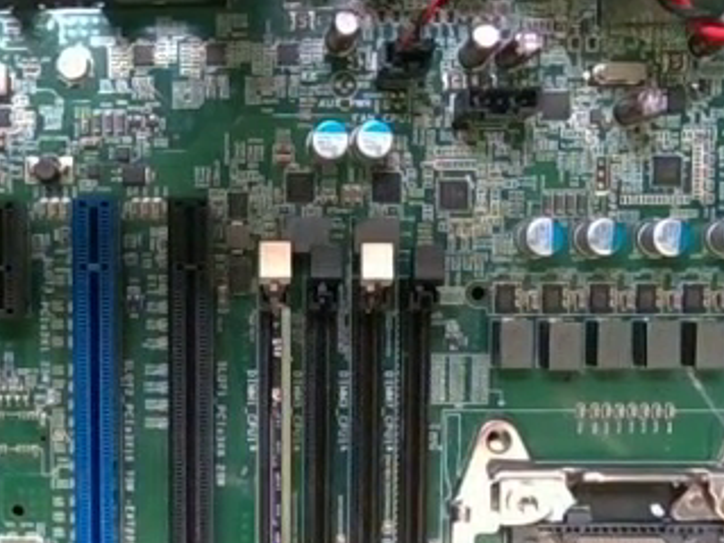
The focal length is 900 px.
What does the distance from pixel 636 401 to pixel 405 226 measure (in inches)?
2.52

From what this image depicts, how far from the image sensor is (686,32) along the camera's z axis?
209 mm

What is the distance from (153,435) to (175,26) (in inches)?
3.58

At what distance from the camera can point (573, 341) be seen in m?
0.200

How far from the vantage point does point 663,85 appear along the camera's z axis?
0.685 ft

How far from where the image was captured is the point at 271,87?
199 millimetres

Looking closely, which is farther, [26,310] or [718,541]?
[718,541]

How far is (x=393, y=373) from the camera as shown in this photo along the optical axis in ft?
0.656

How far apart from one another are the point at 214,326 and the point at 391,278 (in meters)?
0.042

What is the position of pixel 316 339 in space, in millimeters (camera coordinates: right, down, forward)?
(-10, 15, 198)

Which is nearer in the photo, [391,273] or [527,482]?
[391,273]

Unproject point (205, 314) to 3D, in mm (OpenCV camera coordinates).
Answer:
(-34, 9, 192)

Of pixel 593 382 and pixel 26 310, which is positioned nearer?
pixel 26 310

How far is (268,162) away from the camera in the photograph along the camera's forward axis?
0.198 meters

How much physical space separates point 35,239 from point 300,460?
77 mm

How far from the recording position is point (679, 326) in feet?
0.667

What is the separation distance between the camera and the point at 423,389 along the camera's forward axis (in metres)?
0.201

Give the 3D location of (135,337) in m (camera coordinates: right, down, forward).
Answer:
(-0.050, 0.015, 0.194)

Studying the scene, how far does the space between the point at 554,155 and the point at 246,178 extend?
0.068 metres

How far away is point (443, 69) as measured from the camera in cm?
20.3
